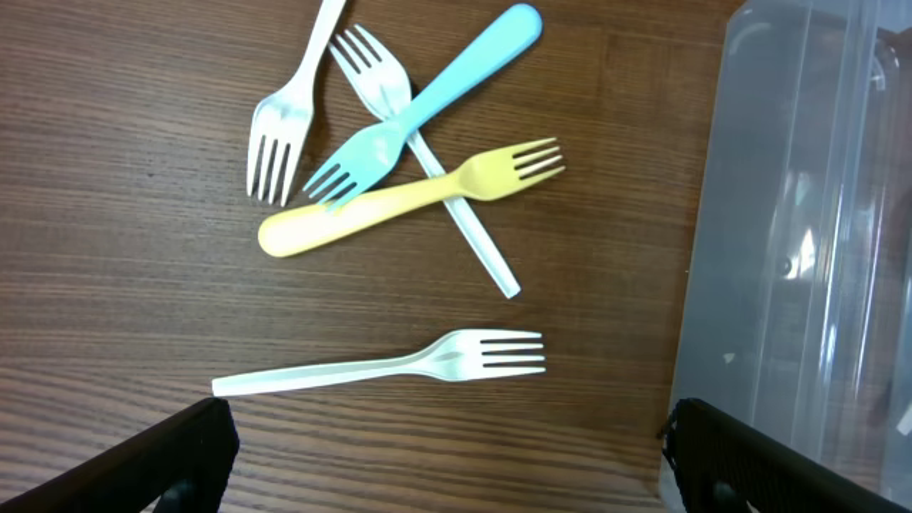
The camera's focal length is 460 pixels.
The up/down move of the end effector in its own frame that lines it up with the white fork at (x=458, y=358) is 8.1 centimeters down.
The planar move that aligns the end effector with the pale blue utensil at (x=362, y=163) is 4.6 centimeters left and 1.3 centimeters up.
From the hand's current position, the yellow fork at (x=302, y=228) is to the left.
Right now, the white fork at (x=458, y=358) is 14.7 centimeters from the gripper tips.
